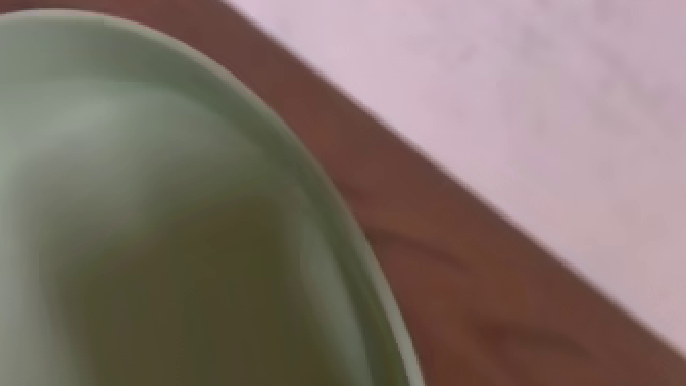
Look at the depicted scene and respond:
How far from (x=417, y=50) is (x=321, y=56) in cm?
6.4

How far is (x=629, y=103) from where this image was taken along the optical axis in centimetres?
39.5

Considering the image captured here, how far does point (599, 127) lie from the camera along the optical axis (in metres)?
0.414

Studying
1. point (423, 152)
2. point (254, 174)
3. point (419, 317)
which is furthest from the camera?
point (423, 152)

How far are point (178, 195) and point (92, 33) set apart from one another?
0.109 feet

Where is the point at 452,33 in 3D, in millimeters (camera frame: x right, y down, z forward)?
(66, -95, 402)

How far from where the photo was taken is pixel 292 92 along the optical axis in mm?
432

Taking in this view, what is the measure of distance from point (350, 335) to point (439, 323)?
304 mm

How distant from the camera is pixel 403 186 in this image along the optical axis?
44.5cm

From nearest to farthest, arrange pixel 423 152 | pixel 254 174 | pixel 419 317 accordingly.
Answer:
pixel 254 174, pixel 419 317, pixel 423 152

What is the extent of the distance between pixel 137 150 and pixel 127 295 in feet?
0.093

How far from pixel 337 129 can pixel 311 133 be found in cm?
2.2

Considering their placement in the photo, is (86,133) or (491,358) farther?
(491,358)

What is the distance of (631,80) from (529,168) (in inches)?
3.70

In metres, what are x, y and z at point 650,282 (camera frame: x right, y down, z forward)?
(0.241, 0.070, 0.492)

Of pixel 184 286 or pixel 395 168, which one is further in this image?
pixel 395 168

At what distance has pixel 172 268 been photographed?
130 millimetres

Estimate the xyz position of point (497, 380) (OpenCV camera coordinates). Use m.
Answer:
(0.098, 0.120, 0.407)

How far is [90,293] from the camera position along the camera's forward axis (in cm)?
13.7

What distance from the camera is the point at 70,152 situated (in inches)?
5.44

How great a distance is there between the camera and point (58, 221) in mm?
140

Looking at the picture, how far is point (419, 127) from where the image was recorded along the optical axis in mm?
458

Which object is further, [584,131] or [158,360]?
[584,131]
